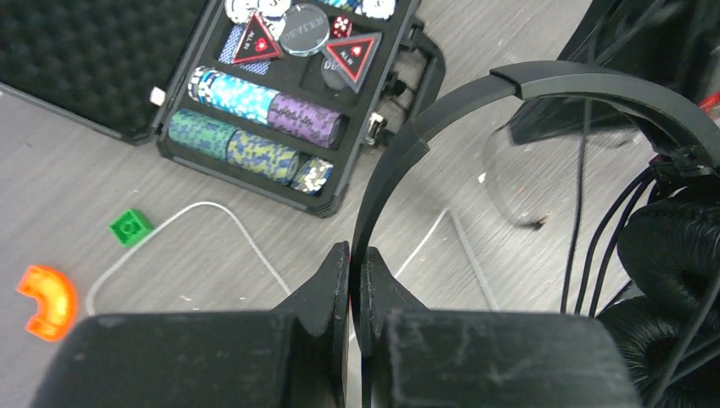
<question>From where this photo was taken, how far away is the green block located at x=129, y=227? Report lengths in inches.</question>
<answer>Approximately 16.5 inches.</answer>
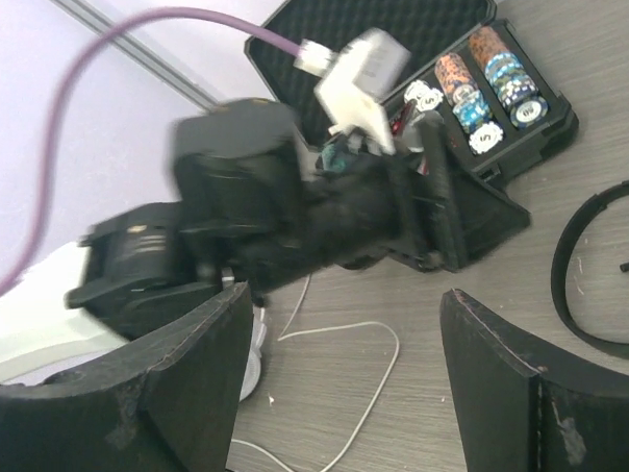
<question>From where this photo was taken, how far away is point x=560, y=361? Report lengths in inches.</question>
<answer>Approximately 3.2 inches.</answer>
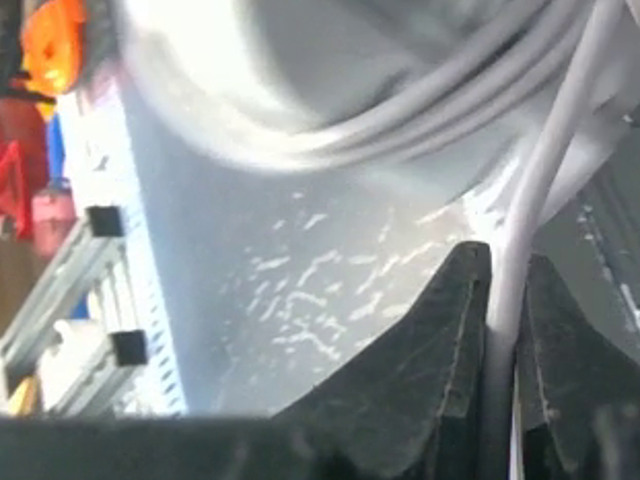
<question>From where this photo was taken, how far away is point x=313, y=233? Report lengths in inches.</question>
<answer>Approximately 22.4 inches.</answer>
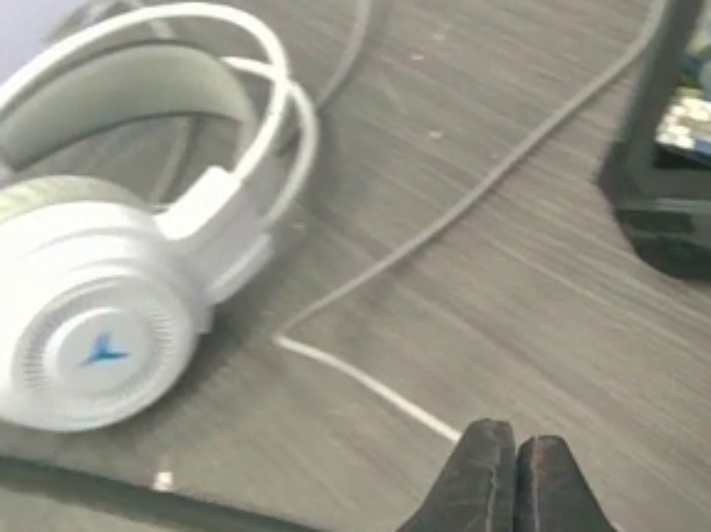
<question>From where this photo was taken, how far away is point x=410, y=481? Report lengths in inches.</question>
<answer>Approximately 15.1 inches.</answer>
